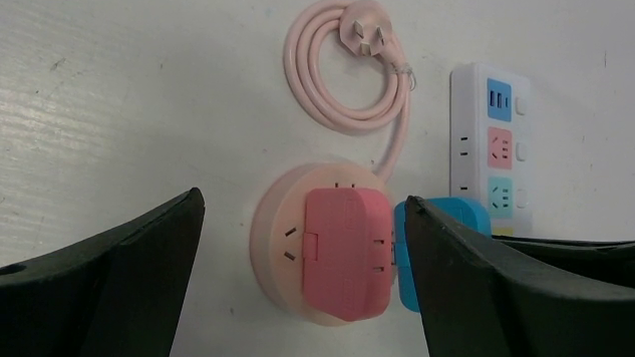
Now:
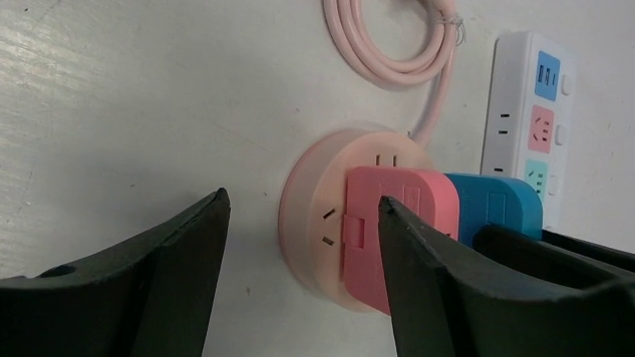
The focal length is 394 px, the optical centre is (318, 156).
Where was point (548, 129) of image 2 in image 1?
[507, 148]
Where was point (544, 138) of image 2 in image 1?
[504, 156]
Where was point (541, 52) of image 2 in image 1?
[489, 80]
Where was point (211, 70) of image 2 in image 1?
[186, 124]
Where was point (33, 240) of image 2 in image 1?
hidden
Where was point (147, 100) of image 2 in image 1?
[134, 153]
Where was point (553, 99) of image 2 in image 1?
[508, 120]
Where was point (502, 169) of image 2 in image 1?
[466, 188]
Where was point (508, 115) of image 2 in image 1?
[466, 138]
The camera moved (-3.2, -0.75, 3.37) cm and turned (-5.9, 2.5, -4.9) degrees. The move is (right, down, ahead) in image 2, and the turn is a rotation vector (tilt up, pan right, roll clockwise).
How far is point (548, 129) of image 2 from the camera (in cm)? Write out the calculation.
Same point in image 1: (507, 148)
Lens distortion: small
Without the rotation = (507, 148) rotated by (5.9, -2.5, 4.9) degrees = (489, 123)
Shift in x = 489 − 548 = -59 px
Pixels from centre = 489 − 318 = 171 px
Depth = (focal length × move right − pixels from centre × move ahead) / shift = (394 × (-3.2) − 171 × 3.37) / (-59) = (-1260.8 − 576.27) / (-59) = -1837.07 / (-59) = 31.1 cm
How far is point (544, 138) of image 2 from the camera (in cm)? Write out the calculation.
Same point in image 1: (504, 156)
Lens distortion: small
Without the rotation = (504, 156) rotated by (5.9, -2.5, 4.9) degrees = (485, 131)
Shift in x = 485 − 544 = -59 px
Pixels from centre = 485 − 318 = 167 px
Depth = (focal length × move right − pixels from centre × move ahead) / shift = (394 × (-3.2) − 167 × 3.37) / (-59) = (-1260.8 − 562.79) / (-59) = -1823.59 / (-59) = 30.9 cm
